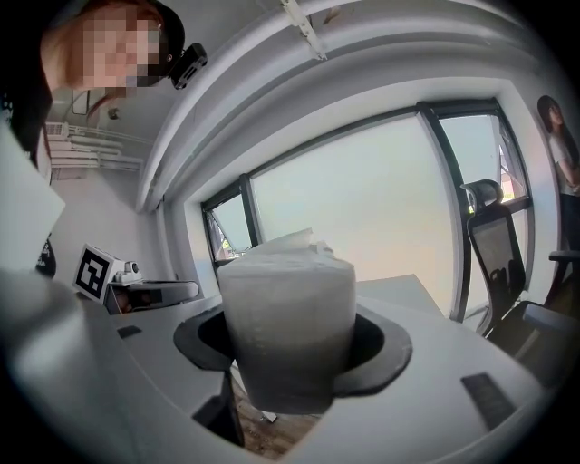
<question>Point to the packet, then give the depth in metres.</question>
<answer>x=291, y=325, 0.06 meters</answer>
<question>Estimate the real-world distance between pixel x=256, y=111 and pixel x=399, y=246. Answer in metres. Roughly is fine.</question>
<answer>1.37 meters</answer>
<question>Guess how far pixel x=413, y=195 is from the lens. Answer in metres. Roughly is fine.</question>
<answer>0.72 meters</answer>
